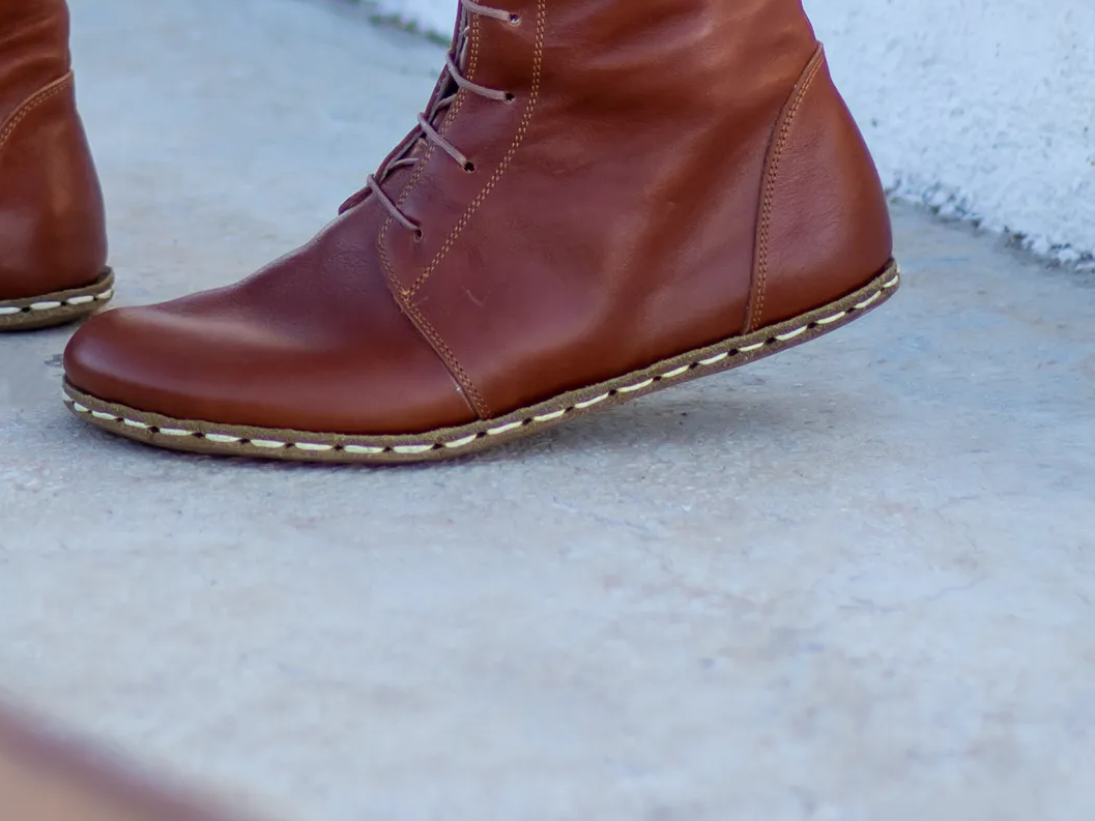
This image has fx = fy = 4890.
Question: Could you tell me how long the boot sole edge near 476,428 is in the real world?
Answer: 0.9ft.

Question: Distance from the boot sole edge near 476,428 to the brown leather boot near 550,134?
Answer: 0.3ft.

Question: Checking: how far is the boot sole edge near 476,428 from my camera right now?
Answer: 5.2ft.

